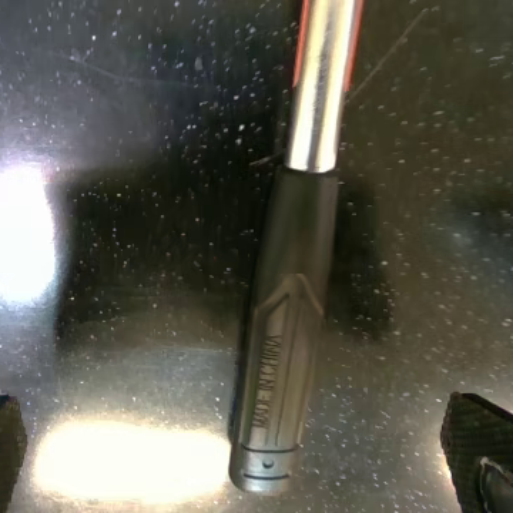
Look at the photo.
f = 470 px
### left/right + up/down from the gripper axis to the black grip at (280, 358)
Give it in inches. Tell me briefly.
0.4 in right and 0.4 in up, then it's aligned.

